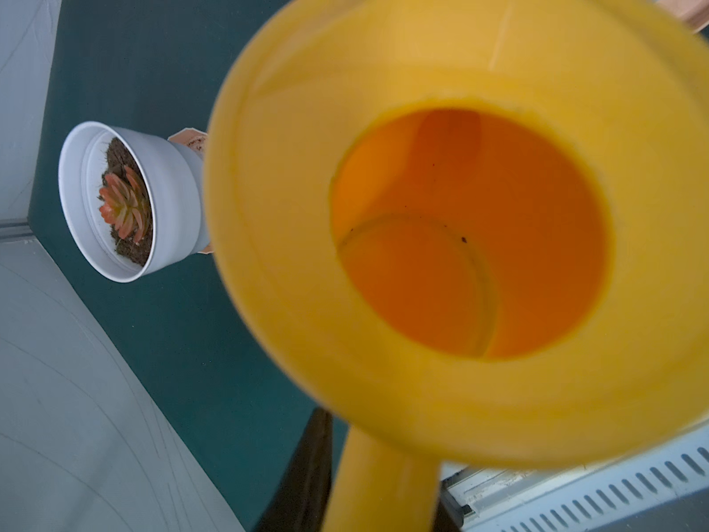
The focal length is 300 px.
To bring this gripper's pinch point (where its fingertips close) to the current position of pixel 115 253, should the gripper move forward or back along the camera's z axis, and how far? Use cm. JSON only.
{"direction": "forward", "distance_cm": 20.9}

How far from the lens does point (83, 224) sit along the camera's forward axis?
0.960 feet

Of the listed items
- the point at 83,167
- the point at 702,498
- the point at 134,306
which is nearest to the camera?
the point at 702,498

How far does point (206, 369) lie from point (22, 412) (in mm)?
285

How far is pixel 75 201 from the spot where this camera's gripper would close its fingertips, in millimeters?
346

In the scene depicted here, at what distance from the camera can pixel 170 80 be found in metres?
0.359

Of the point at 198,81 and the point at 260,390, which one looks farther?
the point at 260,390

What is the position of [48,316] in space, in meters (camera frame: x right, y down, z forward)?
(-0.560, 0.086, 0.552)

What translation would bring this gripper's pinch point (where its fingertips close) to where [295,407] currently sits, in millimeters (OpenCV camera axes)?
(-76, 120, 287)

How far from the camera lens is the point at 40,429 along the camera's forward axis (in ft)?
1.491

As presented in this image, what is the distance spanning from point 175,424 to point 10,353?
27.9cm

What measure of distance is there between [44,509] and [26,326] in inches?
11.12

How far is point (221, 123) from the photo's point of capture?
65 millimetres

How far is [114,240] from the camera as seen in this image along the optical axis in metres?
0.310

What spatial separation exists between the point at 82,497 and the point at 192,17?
0.614m

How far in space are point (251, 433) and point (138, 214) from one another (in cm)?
31.5

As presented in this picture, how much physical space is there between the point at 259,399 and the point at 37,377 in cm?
39.1

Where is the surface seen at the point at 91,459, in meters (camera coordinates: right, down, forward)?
(-0.401, 0.277, 0.465)

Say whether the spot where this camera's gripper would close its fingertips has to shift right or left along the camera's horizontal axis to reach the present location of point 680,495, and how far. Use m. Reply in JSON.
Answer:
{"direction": "right", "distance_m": 0.246}

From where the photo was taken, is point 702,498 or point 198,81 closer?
point 702,498

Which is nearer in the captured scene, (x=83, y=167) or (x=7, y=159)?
(x=83, y=167)

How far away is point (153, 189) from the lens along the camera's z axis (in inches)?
9.29

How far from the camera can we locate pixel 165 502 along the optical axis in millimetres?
485

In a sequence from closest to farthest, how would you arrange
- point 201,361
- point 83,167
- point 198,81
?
point 83,167 → point 198,81 → point 201,361

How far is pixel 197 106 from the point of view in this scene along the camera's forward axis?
1.148 feet

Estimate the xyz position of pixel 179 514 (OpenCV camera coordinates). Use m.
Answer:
(-0.278, 0.370, 0.485)

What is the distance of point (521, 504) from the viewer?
0.281 meters
